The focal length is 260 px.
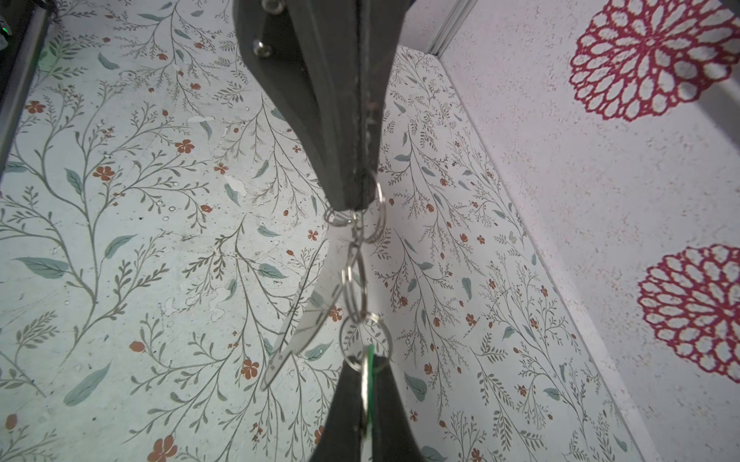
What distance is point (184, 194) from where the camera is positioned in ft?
0.927

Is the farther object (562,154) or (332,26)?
(562,154)

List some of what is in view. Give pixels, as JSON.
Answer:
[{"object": "keyring", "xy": [355, 316]}]

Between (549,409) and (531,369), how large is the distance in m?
0.049

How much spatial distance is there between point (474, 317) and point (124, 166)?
0.460 metres

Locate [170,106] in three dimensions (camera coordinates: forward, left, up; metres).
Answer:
(0.321, 0.245, 0.137)

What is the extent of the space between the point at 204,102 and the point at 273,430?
367mm

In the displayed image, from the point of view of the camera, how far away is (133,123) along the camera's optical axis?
0.963ft

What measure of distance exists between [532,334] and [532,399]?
88 millimetres

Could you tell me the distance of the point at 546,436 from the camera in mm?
338

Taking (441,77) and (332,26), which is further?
(441,77)

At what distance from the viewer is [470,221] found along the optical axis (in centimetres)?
46.2

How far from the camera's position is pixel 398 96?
544 millimetres

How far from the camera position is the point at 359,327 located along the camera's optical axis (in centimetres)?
29.7

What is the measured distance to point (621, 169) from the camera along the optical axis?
1.412 feet

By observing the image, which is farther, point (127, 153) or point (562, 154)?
point (562, 154)

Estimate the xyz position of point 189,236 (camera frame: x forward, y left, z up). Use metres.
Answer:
(0.267, 0.183, -0.012)

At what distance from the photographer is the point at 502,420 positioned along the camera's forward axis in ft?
1.056
